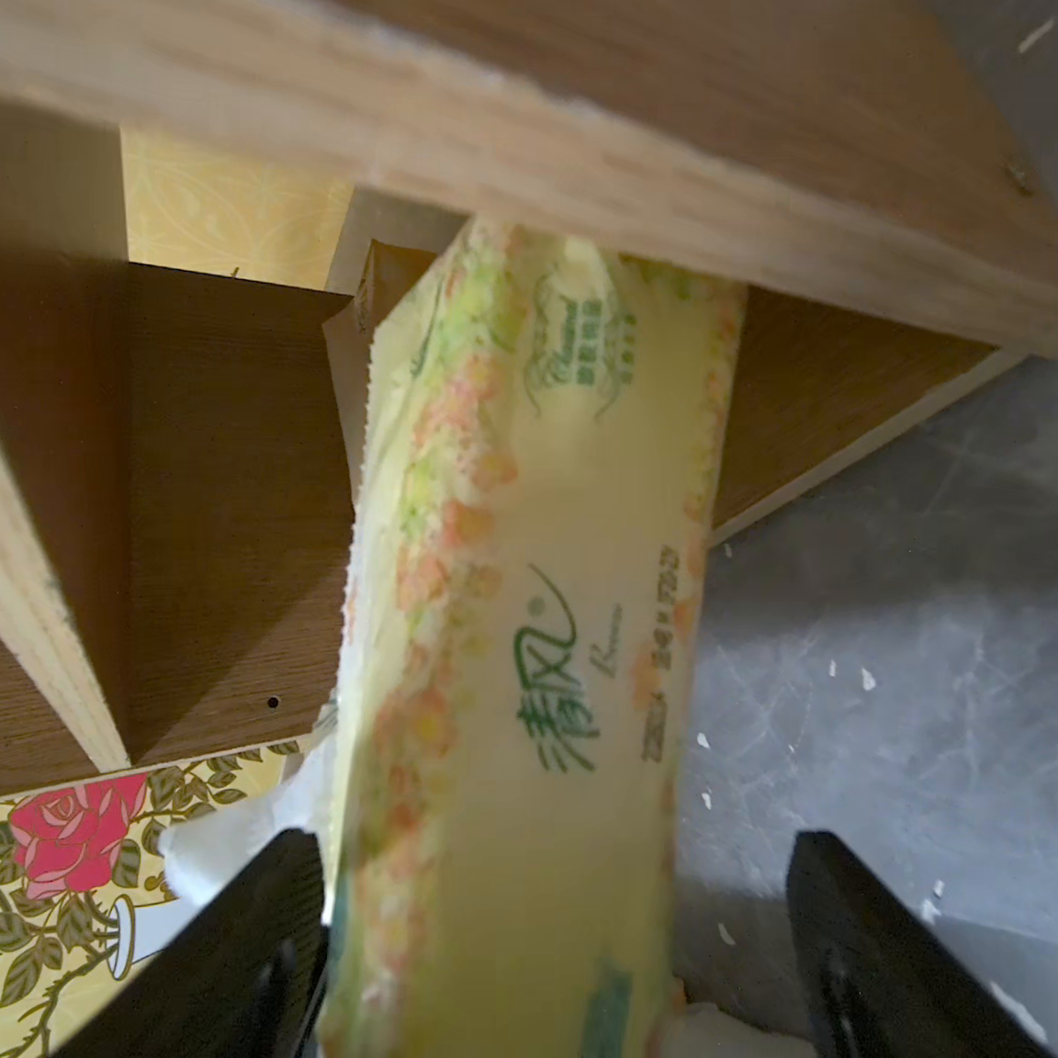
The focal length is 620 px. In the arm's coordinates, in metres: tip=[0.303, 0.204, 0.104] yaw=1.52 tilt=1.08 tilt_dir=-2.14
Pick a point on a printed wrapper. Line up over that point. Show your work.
Printed wrapper: at (553, 355)
Where the gripper would land: (907, 740)
Offset right in the image ≈ 0.012 m (as if seen from straight overhead; perspective puts the point's pixel left of the landing spot)
Offset up in the image ≈ 0.070 m
Image right, in the arm's axes = (cos(yaw), sin(yaw)) = (cos(1.52), sin(1.52)) = (0.051, 0.999)
Image up, in the arm's axes = (-sin(yaw), cos(yaw)) = (-0.999, 0.051)
Move = offset right · image right + offset up · image up = 0.012 · (0.051, 0.999) + 0.070 · (-0.999, 0.051) = (-0.069, 0.016) m
New position = tip + move = (0.303, 0.204) + (-0.069, 0.016) = (0.234, 0.220) m
Distance to move = √((-0.069)² + 0.016²) = 0.071 m
Lined up before moving (within 0.02 m)? 0.071 ≥ 0.02, so no
